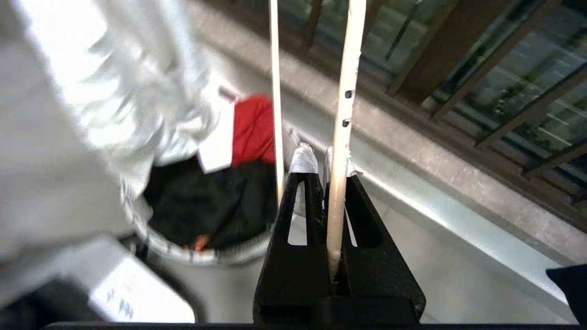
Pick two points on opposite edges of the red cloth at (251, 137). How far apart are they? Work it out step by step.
Physical size ≈ 13.5 cm
Edge pixels: (250, 97), (253, 161)
Apparent size = √((253 - 250)² + (161 - 97)²) = 64 px
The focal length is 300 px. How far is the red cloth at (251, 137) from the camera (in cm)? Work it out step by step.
Depth = focal length × physical size / apparent size = 300 × 13.5 / 64 = 63.3 cm
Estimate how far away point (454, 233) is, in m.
0.904
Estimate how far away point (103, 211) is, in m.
0.843
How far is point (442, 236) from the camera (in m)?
0.943
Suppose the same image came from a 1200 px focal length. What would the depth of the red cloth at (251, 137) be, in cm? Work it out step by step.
Depth = focal length × physical size / apparent size = 1200 × 13.5 / 64 = 253.1 cm
